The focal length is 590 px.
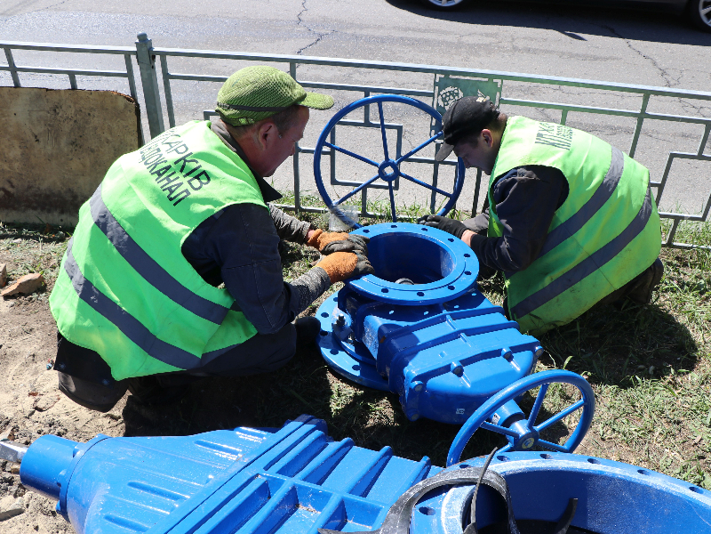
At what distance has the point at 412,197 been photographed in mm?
4719

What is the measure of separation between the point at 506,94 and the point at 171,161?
16.8ft

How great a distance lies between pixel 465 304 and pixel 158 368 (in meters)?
1.34

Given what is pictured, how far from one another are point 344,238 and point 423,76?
4579mm

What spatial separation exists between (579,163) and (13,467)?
292 cm

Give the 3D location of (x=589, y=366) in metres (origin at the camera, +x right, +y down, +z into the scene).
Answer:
(1.24, 0.52, 3.10)

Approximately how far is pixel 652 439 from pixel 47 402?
9.37 feet

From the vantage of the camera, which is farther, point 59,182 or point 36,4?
point 36,4

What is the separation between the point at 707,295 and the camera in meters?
3.58

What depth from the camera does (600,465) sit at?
1.45 metres

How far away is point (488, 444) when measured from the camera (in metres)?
2.64

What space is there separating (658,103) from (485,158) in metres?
4.44

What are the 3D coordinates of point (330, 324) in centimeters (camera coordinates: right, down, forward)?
(-14, 31, 319)

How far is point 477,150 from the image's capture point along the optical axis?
9.92 ft

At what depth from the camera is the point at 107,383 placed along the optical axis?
8.08 feet

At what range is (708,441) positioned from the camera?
2.68m

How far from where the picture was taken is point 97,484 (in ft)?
5.68

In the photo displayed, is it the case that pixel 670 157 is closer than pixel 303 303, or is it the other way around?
pixel 303 303

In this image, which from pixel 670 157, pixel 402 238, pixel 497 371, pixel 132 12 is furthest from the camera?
pixel 132 12

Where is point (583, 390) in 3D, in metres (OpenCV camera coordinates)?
(0.81, 0.44, 2.10)

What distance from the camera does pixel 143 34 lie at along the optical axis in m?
3.66

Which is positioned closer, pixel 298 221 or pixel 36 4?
pixel 298 221

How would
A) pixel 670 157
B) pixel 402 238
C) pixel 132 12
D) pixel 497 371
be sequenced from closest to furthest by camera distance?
pixel 497 371 → pixel 402 238 → pixel 670 157 → pixel 132 12
